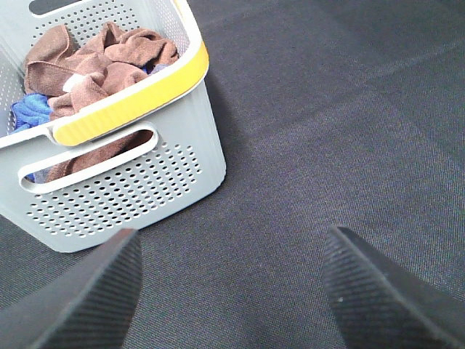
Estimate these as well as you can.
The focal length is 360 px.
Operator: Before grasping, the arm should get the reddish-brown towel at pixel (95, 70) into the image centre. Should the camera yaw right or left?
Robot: Left.
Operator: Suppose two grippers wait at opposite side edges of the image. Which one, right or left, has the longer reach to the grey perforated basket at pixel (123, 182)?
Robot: Right.
